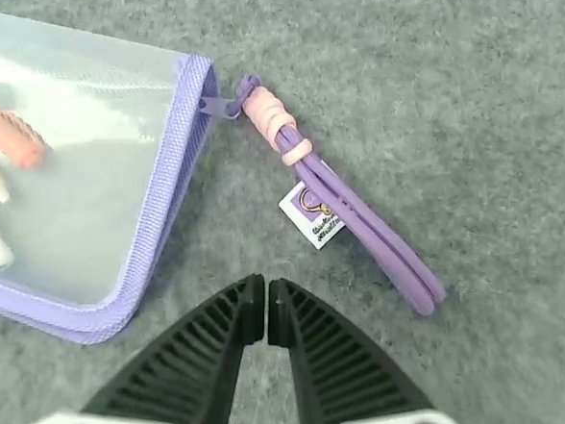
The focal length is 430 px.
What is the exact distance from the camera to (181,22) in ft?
0.749

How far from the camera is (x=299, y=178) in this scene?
203 mm

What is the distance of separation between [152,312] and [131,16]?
151mm

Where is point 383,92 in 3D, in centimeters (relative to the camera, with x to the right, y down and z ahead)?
(5.0, -5.9, 21.4)

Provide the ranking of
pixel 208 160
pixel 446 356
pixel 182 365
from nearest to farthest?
pixel 182 365, pixel 446 356, pixel 208 160

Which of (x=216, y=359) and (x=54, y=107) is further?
(x=54, y=107)

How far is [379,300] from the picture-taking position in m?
0.187

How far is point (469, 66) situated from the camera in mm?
216

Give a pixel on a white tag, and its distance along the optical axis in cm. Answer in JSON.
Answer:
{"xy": [316, 219], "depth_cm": 19.7}

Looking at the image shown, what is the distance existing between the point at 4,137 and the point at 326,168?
0.476ft

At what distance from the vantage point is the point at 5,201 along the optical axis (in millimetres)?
202

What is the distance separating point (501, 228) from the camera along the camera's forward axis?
19.3cm

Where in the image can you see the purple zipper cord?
(369, 233)

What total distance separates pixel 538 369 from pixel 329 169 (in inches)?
4.77

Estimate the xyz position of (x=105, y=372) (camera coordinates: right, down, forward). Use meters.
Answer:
(-0.074, 0.067, 0.183)

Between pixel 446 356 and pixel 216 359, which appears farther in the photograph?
pixel 446 356

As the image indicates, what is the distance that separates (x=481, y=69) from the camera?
0.706ft

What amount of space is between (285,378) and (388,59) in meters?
0.160

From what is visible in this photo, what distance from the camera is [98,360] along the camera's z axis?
0.605ft
